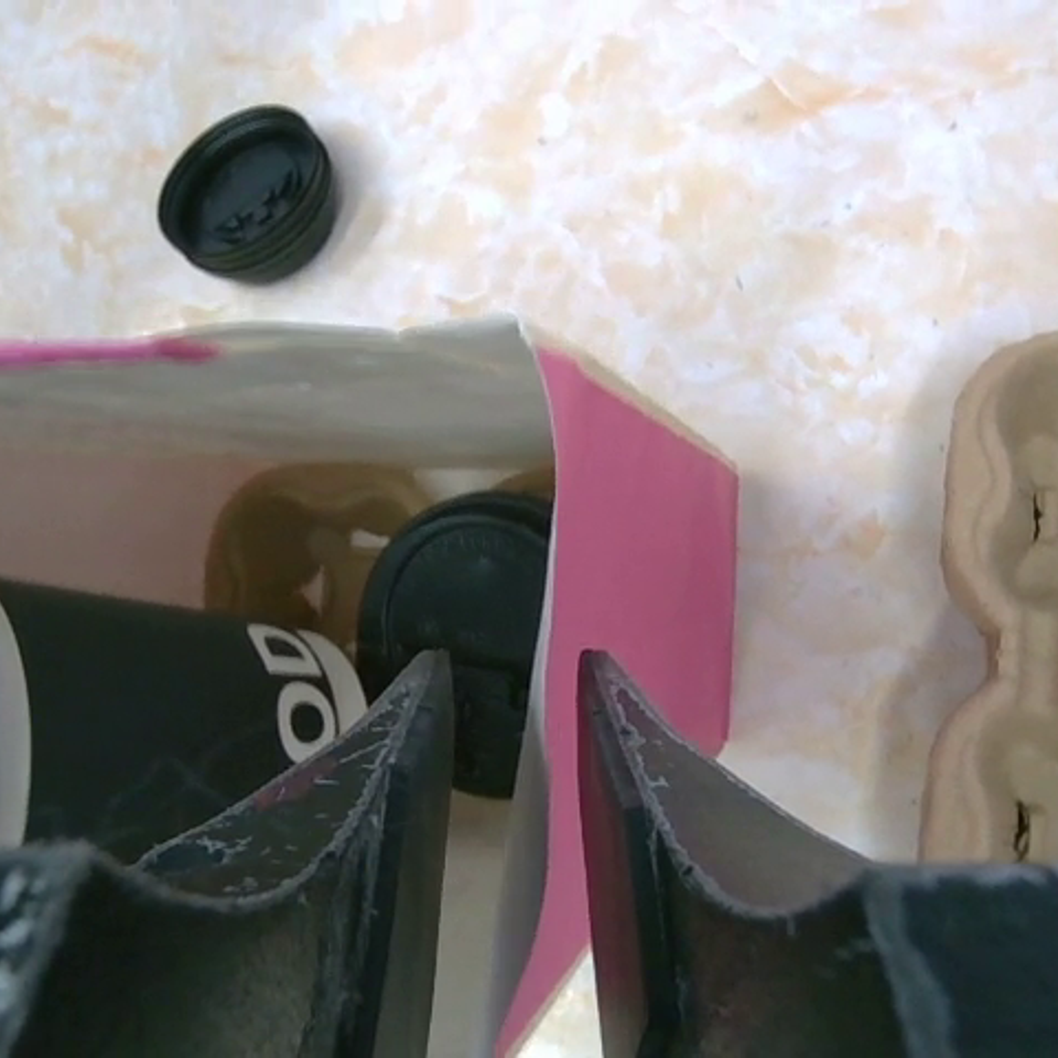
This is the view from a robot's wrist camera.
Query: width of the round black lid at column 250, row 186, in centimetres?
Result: Around 9.0 centimetres.
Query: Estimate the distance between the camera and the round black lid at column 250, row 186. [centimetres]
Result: Around 49.6 centimetres.
